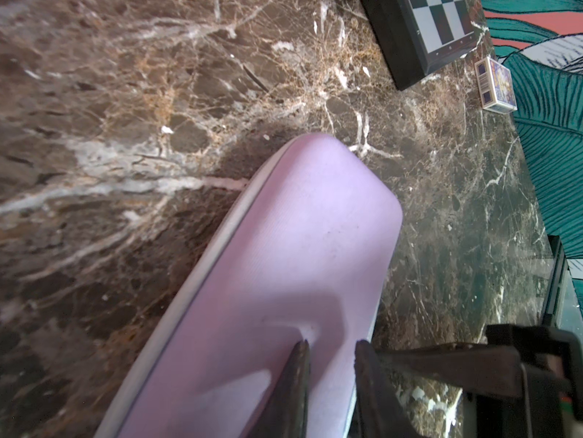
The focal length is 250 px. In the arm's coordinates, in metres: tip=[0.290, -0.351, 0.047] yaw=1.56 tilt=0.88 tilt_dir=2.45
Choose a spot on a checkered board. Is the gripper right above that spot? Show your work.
Checkered board: pixel (442, 17)
Spot straight below the gripper: (326, 350)
Gap right in the image ≈ 0.142 m
Gap up in the image ≈ 0.240 m
Image right, in the arm's axes = (cos(yaw), sin(yaw)) = (cos(1.56), sin(1.56)) = (0.011, 1.000)
Image up, in the arm's axes = (-sin(yaw), cos(yaw)) = (-1.000, 0.011)
Move = gap right × image right + gap up × image up = 0.142 × (0.011, 1.000) + 0.240 × (-1.000, 0.011) = (-0.238, 0.145) m
New position = tip + move = (0.290, -0.351) + (-0.238, 0.145) = (0.052, -0.206) m
Length of the move = √((-0.238)² + 0.145²) = 0.279 m
Lined up (within 0.02 m)? 0.279 ≥ 0.02, so no
